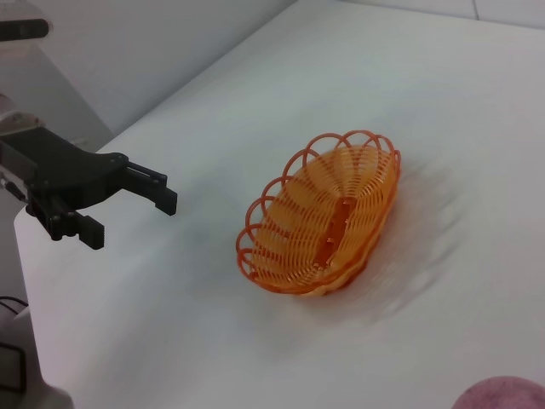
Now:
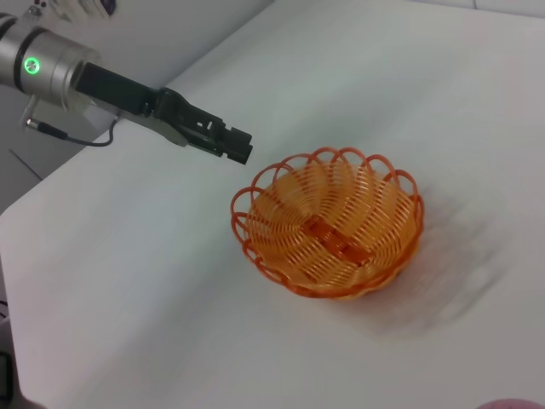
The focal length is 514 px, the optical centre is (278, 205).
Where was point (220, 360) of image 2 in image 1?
[234, 346]
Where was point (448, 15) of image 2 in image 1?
[451, 25]
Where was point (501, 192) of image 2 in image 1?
[499, 191]
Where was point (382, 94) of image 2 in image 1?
[388, 99]
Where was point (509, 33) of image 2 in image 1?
[510, 43]
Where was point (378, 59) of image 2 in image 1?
[384, 66]
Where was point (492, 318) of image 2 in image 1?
[490, 307]
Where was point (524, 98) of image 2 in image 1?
[523, 104]
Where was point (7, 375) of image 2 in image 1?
[20, 369]
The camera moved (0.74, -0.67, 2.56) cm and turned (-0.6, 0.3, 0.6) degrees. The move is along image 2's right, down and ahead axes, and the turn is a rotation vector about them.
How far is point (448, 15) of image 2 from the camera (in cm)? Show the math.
In image 1: (451, 25)
Lens distortion: small
Without the rotation = (451, 25) rotated by (0.6, -0.3, -0.6) degrees = (447, 17)
Parallax in y = 17 - 15 = 2 px, too small to triangulate
Depth by eye ≈ 56.4 cm
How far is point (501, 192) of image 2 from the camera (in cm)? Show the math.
In image 1: (499, 191)
Lens distortion: small
Without the rotation = (499, 191) rotated by (0.6, -0.3, -0.6) degrees = (496, 183)
Parallax in y = 183 - 192 = -9 px, too small to triangulate
Depth by eye ≈ 36.7 cm
